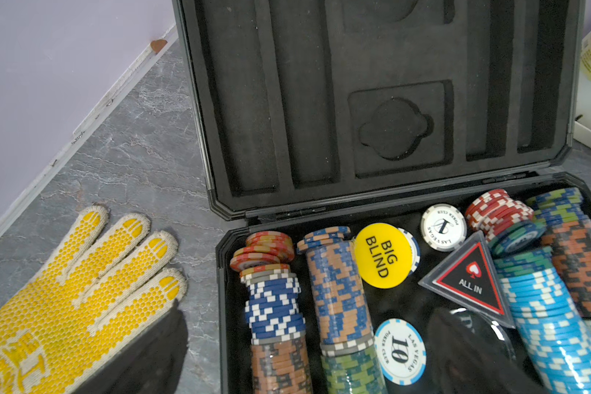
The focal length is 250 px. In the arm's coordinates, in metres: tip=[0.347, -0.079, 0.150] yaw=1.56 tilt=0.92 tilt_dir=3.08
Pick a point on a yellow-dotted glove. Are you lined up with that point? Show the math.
Yellow-dotted glove: at (92, 299)
Spot straight below the gripper: (293, 319)
Error right in the image ≈ -0.173 m
Error up in the image ≈ 0.014 m
Image right, in the arm's axes = (cos(yaw), sin(yaw)) = (cos(1.56), sin(1.56)) = (0.011, 1.000)
Image up, in the arm's axes = (-sin(yaw), cos(yaw)) = (-1.000, 0.011)
Move = error right × image right + error up × image up = -0.173 × (0.011, 1.000) + 0.014 × (-1.000, 0.011) = (-0.016, -0.173) m
Goal = tip + move = (0.347, -0.079) + (-0.016, -0.173) = (0.331, -0.252) m
Length of the move = √((-0.016)² + (-0.173)²) = 0.174 m
Lined up (within 0.02 m)? 0.174 ≥ 0.02, so no
